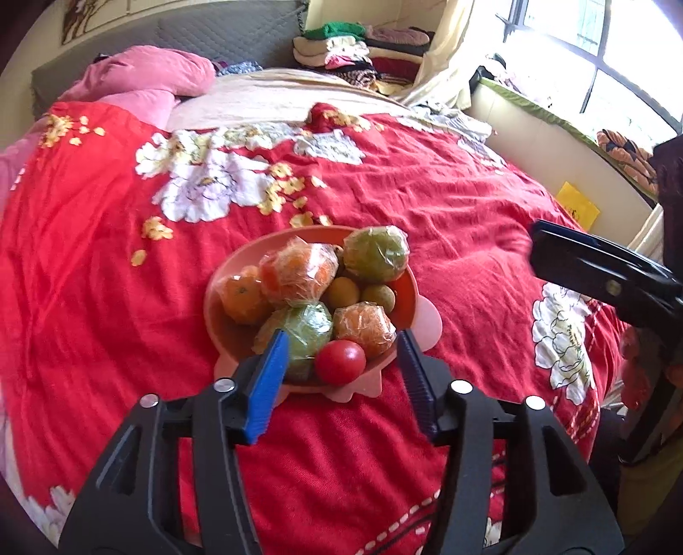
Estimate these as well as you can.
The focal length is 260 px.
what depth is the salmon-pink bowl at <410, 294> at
The estimated depth of the salmon-pink bowl at <410, 294> from the camera is 0.190 meters.

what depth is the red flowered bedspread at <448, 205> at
The estimated depth of the red flowered bedspread at <448, 205> from the camera is 0.298 meters.

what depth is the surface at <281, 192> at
The estimated depth of the surface at <281, 192> from the camera is 0.265 meters.

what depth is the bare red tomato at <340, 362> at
The estimated depth of the bare red tomato at <340, 362> from the camera is 0.139 meters.

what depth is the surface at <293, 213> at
The estimated depth of the surface at <293, 213> from the camera is 0.248 meters.

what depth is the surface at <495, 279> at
The estimated depth of the surface at <495, 279> from the camera is 0.217 meters.

